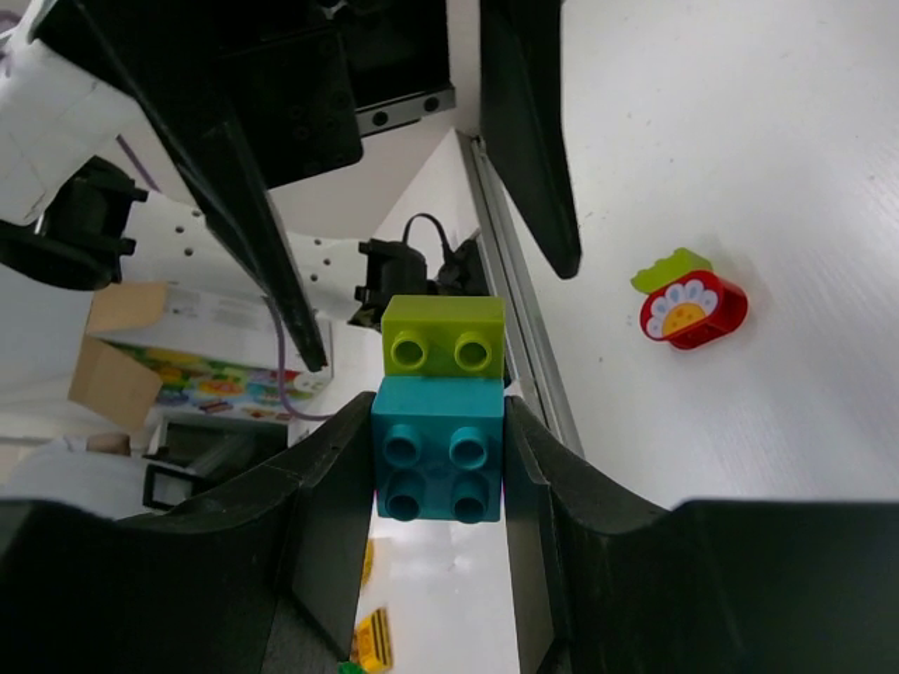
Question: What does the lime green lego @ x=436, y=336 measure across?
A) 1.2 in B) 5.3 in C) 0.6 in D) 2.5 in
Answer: A)

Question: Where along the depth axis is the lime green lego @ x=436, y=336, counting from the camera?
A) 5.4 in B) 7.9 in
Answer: A)

